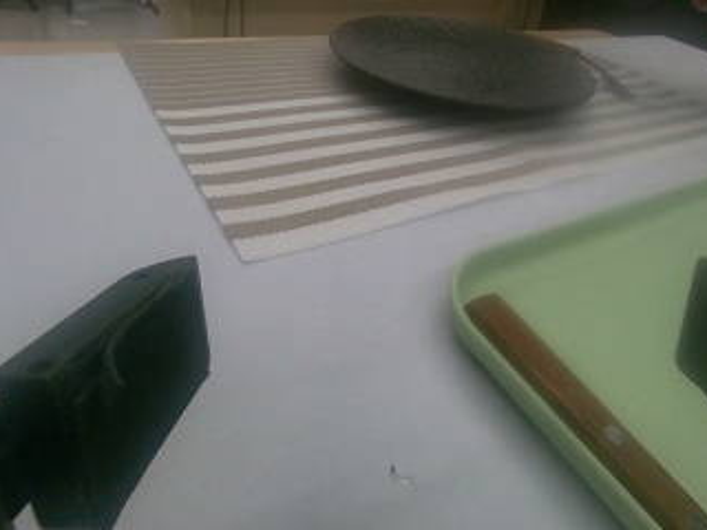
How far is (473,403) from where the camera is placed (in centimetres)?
15.2

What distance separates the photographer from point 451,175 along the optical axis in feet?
0.877

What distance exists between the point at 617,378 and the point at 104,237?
0.203 metres

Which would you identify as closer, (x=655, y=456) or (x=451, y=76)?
(x=655, y=456)

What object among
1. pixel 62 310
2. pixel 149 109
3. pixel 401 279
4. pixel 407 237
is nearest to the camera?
pixel 62 310

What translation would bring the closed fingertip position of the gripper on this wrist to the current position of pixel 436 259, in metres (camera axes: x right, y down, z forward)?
(0.018, -0.004, 0.098)

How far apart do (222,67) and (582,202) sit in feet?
0.888

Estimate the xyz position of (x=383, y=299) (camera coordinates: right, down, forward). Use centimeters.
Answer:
(1.2, 1.3, 18.6)

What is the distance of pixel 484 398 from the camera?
0.506 ft

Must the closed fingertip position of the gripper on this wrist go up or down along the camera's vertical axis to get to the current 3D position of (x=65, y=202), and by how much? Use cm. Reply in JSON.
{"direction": "up", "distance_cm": 2.9}

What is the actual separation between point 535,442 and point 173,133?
23.8 centimetres

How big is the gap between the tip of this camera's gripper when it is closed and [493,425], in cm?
6.5

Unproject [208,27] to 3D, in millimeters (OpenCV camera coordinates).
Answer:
(-416, -690, 1420)

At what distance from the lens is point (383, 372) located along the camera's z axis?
160mm

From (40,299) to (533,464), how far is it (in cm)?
17.1

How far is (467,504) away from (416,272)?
3.76 inches

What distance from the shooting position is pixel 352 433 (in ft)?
0.466

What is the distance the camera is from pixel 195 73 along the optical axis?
345 millimetres

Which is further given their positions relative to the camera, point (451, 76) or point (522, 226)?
point (451, 76)

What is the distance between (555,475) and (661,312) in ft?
0.321

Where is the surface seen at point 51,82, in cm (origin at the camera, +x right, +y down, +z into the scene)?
(-18.6, -11.3, 31.0)

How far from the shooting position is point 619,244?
0.224m

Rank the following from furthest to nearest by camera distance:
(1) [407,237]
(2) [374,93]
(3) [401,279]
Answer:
(2) [374,93] → (1) [407,237] → (3) [401,279]

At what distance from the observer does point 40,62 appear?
1.096 feet

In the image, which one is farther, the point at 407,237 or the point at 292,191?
the point at 292,191

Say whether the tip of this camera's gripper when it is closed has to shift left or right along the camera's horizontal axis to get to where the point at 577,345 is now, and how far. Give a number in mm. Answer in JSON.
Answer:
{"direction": "right", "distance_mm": 65}

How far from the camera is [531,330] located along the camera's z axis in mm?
160
